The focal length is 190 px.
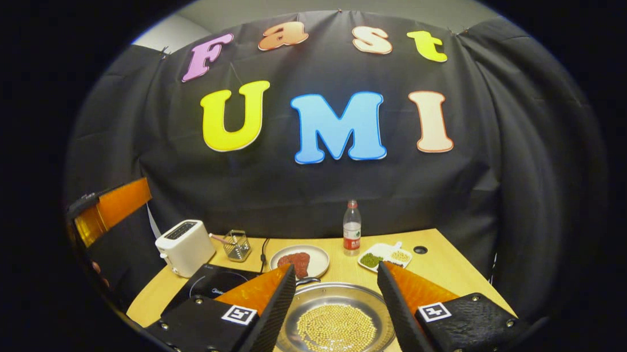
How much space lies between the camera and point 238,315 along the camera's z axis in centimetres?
5.9

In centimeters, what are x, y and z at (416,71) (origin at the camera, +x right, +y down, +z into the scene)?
(41.8, -52.9, 57.2)

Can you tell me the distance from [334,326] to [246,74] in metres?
1.038

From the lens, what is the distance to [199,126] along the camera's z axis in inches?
26.83

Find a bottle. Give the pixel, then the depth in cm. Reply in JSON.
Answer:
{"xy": [352, 227], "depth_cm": 56.9}

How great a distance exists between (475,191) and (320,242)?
0.741 metres

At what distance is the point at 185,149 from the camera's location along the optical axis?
69.7cm

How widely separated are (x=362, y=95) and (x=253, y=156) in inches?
19.85

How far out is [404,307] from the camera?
0.212ft

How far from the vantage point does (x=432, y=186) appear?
2.077 feet

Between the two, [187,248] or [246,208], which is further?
[246,208]

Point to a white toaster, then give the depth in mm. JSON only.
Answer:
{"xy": [185, 246], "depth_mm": 454}

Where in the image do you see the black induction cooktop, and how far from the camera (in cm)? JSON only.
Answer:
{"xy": [212, 283], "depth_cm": 37.9}

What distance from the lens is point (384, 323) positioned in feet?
0.866

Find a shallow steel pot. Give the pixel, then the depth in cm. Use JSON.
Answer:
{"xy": [335, 326], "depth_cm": 28.8}

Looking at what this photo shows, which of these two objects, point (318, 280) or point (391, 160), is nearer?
point (318, 280)

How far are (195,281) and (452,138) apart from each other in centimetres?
109.6

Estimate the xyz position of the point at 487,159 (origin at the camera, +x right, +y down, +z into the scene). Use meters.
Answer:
(0.774, -0.113, 0.543)

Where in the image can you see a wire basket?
(237, 244)

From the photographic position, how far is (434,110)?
58.3 centimetres

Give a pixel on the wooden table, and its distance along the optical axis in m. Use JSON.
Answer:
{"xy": [458, 277], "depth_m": 0.338}

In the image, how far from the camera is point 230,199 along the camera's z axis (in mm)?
745

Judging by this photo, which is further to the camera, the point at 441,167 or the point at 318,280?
the point at 441,167
